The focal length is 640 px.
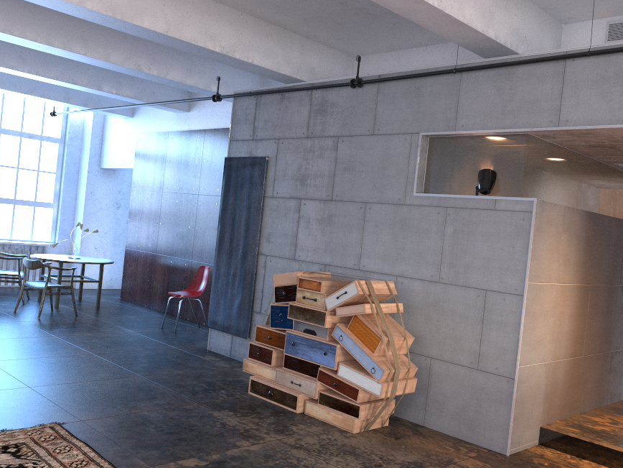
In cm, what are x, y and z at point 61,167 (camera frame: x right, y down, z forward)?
(-510, -135, 1334)

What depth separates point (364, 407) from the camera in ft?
17.8

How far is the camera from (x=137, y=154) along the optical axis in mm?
12185

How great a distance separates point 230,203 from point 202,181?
100 inches

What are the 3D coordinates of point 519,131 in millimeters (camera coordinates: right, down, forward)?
(1785, -876, 5378)

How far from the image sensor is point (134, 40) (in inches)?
321

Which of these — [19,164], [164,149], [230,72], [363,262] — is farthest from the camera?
[19,164]

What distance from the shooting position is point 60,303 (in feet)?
36.2

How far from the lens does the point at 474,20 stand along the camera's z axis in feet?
16.9

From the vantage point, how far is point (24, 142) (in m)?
12.8

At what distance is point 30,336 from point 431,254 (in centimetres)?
529

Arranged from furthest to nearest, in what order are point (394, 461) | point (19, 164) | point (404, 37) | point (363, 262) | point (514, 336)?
point (19, 164), point (404, 37), point (363, 262), point (514, 336), point (394, 461)

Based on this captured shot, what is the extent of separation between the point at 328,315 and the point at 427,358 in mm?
1013

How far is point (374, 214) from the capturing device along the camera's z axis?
253 inches

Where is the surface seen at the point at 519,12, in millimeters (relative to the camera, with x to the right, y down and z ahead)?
(1856, -1977, 5606)

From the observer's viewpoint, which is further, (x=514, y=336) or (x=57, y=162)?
(x=57, y=162)

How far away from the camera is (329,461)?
4705mm

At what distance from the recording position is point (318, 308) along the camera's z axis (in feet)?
19.2

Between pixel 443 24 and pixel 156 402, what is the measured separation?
4.12 m

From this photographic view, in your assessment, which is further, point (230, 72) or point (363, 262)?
point (230, 72)

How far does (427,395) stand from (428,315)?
2.40 ft

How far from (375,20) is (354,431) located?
13.7 feet

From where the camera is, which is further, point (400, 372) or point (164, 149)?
point (164, 149)
